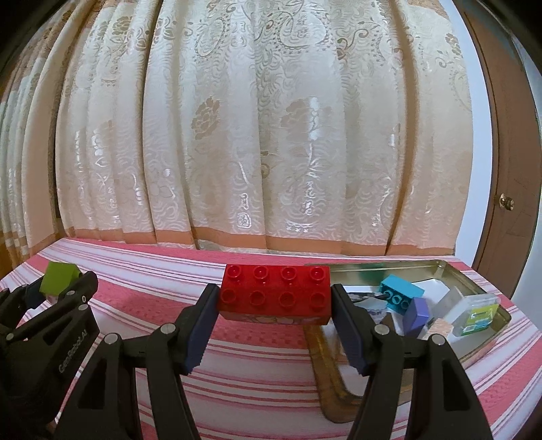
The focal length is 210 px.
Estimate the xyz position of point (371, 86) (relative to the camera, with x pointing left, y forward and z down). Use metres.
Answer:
(-0.192, 0.299, -0.287)

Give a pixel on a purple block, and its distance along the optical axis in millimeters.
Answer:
[418, 313], 181 millimeters

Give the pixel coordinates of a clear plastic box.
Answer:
[475, 313]

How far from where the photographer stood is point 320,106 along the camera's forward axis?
31.1 centimetres

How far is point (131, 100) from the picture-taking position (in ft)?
0.915

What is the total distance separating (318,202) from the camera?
0.383 meters

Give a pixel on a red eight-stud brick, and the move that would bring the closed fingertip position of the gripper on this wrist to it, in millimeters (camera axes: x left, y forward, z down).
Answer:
(274,291), offset (1, -23, -6)

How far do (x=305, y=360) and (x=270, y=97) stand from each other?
41.1cm

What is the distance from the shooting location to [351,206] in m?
0.402

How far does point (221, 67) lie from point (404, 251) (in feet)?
1.814

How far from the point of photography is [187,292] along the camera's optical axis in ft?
0.916

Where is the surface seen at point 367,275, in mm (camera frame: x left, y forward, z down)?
(-146, 296, 66)

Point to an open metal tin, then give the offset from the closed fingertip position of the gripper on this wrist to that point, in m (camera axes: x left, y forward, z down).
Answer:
(450, 269), offset (-0.320, 0.144, 0.030)

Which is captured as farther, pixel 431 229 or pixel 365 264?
pixel 431 229

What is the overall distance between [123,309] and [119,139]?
1.085 feet

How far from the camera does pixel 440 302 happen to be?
198 millimetres

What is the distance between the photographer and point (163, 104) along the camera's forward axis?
0.292 metres

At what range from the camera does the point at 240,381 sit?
155 millimetres

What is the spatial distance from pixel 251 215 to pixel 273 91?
0.245 m

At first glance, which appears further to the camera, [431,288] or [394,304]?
[431,288]

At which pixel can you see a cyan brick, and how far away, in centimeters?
(400,292), 23.9 centimeters

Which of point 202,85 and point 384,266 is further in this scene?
point 202,85

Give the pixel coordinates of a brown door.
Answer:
[505,169]
